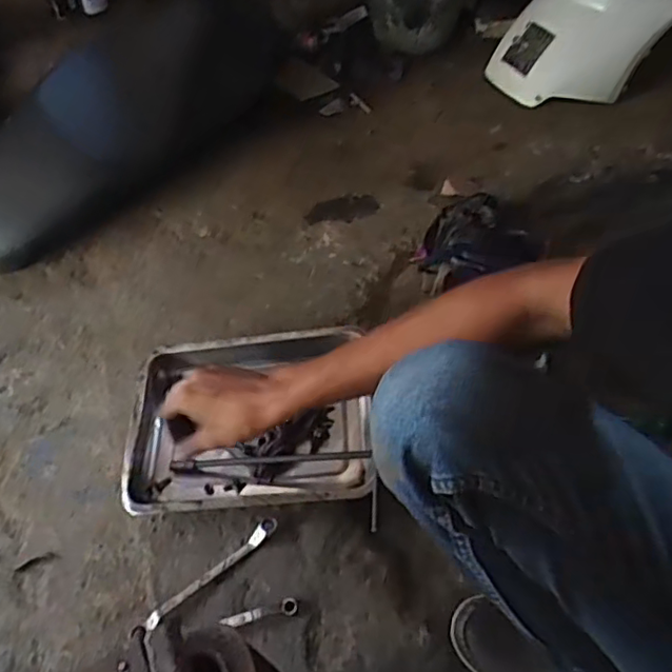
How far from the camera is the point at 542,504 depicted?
1.300 ft

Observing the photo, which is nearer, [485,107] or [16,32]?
[485,107]

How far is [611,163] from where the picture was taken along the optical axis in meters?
1.156

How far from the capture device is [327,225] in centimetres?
114.7

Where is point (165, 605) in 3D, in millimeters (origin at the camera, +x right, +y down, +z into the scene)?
(-207, 327, 759)

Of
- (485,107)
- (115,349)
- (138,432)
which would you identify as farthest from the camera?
(485,107)

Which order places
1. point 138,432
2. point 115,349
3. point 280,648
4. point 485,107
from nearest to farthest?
point 280,648, point 138,432, point 115,349, point 485,107

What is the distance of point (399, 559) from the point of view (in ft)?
2.522

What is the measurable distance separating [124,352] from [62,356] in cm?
11.7

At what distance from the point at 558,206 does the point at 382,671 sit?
2.623 feet

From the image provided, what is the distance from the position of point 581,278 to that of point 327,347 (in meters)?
0.536

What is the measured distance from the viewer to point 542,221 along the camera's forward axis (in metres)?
1.081

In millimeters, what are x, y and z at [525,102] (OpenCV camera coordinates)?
(379, -468, 1284)

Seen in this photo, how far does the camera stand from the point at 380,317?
3.353 ft

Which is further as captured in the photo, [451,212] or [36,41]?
[36,41]

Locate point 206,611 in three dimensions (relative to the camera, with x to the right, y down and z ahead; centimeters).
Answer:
(-15.7, 33.4, 75.8)

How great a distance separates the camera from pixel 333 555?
30.69 inches

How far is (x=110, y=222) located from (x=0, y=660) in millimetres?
842

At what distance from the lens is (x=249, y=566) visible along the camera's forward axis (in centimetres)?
78.5

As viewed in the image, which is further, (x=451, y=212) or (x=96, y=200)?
(x=96, y=200)

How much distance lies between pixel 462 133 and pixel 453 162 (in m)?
0.066

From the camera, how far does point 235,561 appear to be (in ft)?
2.588

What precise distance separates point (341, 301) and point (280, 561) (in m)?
0.426
